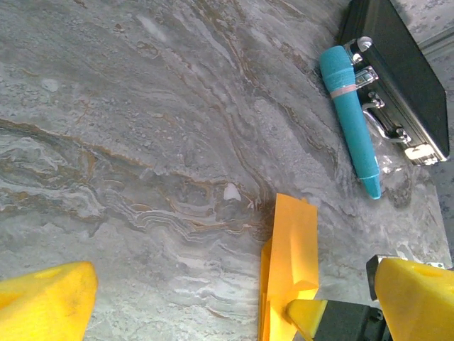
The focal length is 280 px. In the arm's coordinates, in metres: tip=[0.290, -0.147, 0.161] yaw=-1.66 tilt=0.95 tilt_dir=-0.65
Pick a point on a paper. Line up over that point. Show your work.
Paper: pixel (289, 266)
Spot straight below the gripper: (116, 266)
Gap right in the picture ≈ 0.174 m
Gap up in the picture ≈ -0.002 m
Picture right, in the arm's axes = (cos(yaw), sin(yaw)) = (cos(-1.66), sin(-1.66)) = (-0.089, -0.996)
Picture up, in the arm's axes = (-sin(yaw), cos(yaw)) = (0.996, -0.089)
Move = gap right × picture right + gap up × picture up = 0.174 × (-0.089, -0.996) + (-0.002) × (0.996, -0.089) = (-0.017, -0.173) m
Target = tip + move = (0.290, -0.147) + (-0.017, -0.173) = (0.273, -0.320) m
Length of the move = √((-0.017)² + (-0.173)²) = 0.174 m
Already lined up (within 0.02 m)? 0.174 ≥ 0.02, so no
